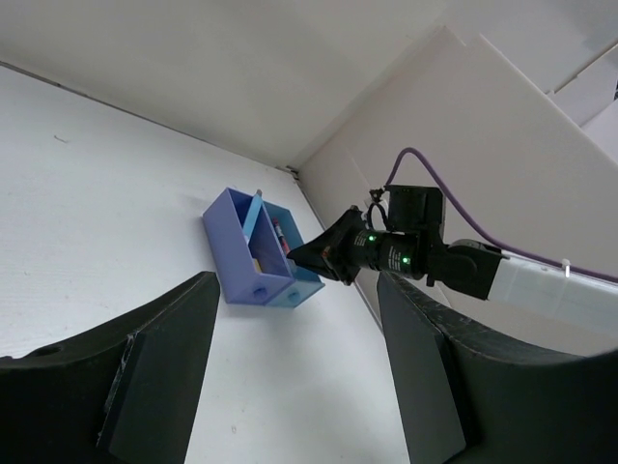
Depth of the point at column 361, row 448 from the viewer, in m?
It's roughly 0.55 m from the lens.
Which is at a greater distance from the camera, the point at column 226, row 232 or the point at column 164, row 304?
My answer is the point at column 226, row 232.
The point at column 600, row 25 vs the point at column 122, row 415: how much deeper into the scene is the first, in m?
by 1.03 m
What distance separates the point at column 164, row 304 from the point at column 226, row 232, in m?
Straight line: 0.47 m.
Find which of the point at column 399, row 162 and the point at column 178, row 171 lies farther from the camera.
The point at column 399, row 162 lies farther out.
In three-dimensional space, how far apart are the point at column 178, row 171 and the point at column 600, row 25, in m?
Straight line: 1.28 m.
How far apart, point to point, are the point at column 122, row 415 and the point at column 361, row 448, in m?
Just about 0.56 m.
